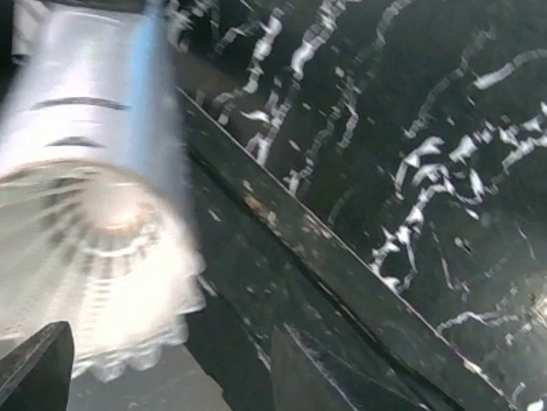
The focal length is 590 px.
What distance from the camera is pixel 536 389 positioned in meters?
0.322

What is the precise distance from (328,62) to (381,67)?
0.037 m

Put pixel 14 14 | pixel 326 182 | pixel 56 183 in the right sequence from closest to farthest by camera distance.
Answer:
pixel 56 183 → pixel 14 14 → pixel 326 182

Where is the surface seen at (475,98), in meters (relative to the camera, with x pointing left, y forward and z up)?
(-0.107, 0.345, 0.056)

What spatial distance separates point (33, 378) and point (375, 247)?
0.293m

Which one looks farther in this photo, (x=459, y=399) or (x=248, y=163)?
(x=248, y=163)

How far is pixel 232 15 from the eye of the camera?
0.443 m

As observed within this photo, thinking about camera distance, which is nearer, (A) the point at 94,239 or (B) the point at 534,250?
(A) the point at 94,239

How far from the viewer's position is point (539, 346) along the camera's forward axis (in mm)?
323

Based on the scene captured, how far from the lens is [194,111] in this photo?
46.6 cm

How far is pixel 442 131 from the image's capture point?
355 mm

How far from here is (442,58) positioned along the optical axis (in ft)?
1.169

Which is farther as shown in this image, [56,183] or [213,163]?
[213,163]

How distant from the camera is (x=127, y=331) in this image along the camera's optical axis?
0.537ft

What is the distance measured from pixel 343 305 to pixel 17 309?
270 mm

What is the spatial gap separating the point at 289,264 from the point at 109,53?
0.771 feet

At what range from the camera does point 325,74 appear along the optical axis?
39.8 centimetres

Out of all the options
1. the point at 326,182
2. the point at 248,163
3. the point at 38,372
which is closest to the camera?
the point at 38,372

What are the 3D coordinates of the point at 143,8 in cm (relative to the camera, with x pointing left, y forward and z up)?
(6.1, 27.9, 9.2)

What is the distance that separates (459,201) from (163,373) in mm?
273

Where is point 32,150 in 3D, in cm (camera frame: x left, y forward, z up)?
(6.0, 14.2, 1.4)

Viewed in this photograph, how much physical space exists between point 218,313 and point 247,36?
0.203m

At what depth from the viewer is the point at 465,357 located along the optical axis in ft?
1.126
